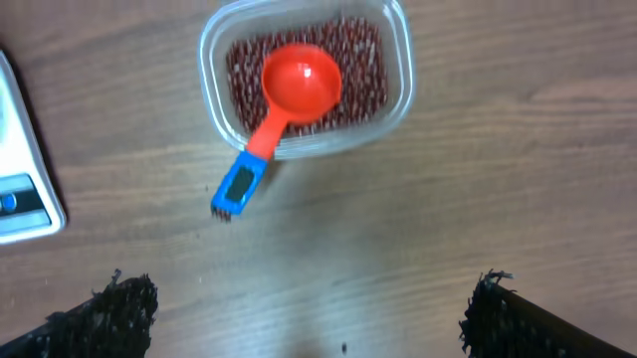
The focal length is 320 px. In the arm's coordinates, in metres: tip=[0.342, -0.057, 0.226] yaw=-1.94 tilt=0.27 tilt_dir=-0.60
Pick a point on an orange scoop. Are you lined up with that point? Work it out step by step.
Orange scoop: pixel (302, 83)
Spot straight below the gripper: (302, 173)
Error right in the picture ≈ -0.001 m
Error up in the picture ≈ 0.085 m
Picture right, in the arm's axes = (cos(yaw), sin(yaw)) = (cos(-1.94), sin(-1.94)) = (-0.361, -0.933)
Picture up, in the arm's axes = (-sin(yaw), cos(yaw)) = (0.933, -0.361)
Move = error right × picture right + error up × picture up = -0.001 × (-0.361, -0.933) + 0.085 × (0.933, -0.361) = (0.080, -0.030) m
Goal = tip + move = (0.342, -0.057) + (0.080, -0.030) = (0.422, -0.087) m
Length of the move = √(0.080² + (-0.030)²) = 0.085 m
Lined up (within 0.02 m)? 0.085 ≥ 0.02, so no
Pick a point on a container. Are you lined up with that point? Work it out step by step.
Container: pixel (249, 18)
Spot straight below the gripper: (302, 173)
Error right in the picture ≈ -0.040 m
Error up in the picture ≈ 0.127 m
Picture right, in the arm's axes = (cos(yaw), sin(yaw)) = (cos(-1.94), sin(-1.94)) = (-0.361, -0.933)
Picture up, in the arm's axes = (-sin(yaw), cos(yaw)) = (0.933, -0.361)
Move = error right × picture right + error up × picture up = -0.040 × (-0.361, -0.933) + 0.127 × (0.933, -0.361) = (0.133, -0.009) m
Goal = tip + move = (0.342, -0.057) + (0.133, -0.009) = (0.475, -0.066) m
Length of the move = √(0.133² + (-0.009)²) = 0.133 m
Lined up (within 0.02 m)? 0.133 ≥ 0.02, so no
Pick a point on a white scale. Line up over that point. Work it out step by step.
White scale: pixel (32, 214)
Spot straight below the gripper: (302, 173)
Error right in the picture ≈ -0.257 m
Error up in the picture ≈ -0.034 m
Picture right, in the arm's axes = (cos(yaw), sin(yaw)) = (cos(-1.94), sin(-1.94)) = (-0.361, -0.933)
Picture up, in the arm's axes = (-sin(yaw), cos(yaw)) = (0.933, -0.361)
Move = error right × picture right + error up × picture up = -0.257 × (-0.361, -0.933) + (-0.034) × (0.933, -0.361) = (0.061, 0.252) m
Goal = tip + move = (0.342, -0.057) + (0.061, 0.252) = (0.403, 0.195) m
Length of the move = √(0.061² + 0.252²) = 0.259 m
Already lined up (within 0.02 m)? 0.259 ≥ 0.02, so no
